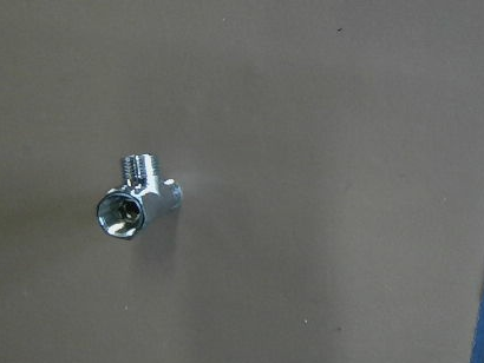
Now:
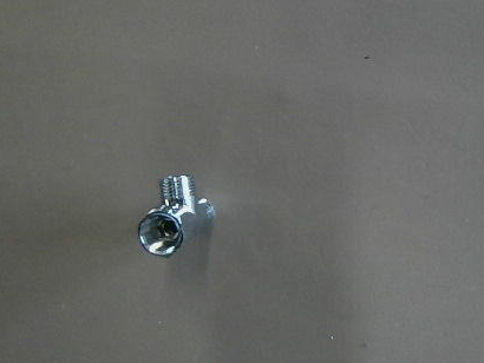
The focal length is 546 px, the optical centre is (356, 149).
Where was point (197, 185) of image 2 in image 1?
[163, 165]
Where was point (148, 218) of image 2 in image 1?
[107, 199]
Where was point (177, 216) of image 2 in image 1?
[139, 196]
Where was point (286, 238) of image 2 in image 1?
[257, 219]
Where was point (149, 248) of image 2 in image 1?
[108, 229]
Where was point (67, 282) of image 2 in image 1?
[29, 267]
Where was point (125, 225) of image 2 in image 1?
[88, 207]
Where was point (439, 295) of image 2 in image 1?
[416, 276]
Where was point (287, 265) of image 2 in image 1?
[259, 247]
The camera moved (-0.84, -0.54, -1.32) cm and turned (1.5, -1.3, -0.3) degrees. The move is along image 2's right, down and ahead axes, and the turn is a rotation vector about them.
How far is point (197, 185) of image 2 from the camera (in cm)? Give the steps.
Match in image 1: (163, 165)
Lens distortion: small
Corrected for the turn = (163, 165) rotated by (-1.5, 1.3, 0.3) degrees = (177, 178)
Parallax in x = 177 - 197 = -20 px
Pixels from centre = 177 - 356 = -179 px
Depth = (focal length × move right - pixels from centre × move ahead) / parallax = (546 × (-0.84) - (-179) × (-1.32)) / (-20) = (-458.64 - 236.28) / (-20) = -694.92 / (-20) = 34.7 cm
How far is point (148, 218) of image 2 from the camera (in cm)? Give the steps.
Match in image 1: (107, 199)
Lens distortion: small
Corrected for the turn = (107, 199) rotated by (-1.5, 1.3, 0.3) degrees = (121, 212)
Parallax in x = 121 - 148 = -27 px
Pixels from centre = 121 - 356 = -235 px
Depth = (focal length × move right - pixels from centre × move ahead) / parallax = (546 × (-0.84) - (-235) × (-1.32)) / (-27) = (-458.64 - 310.2) / (-27) = -768.84 / (-27) = 28.5 cm
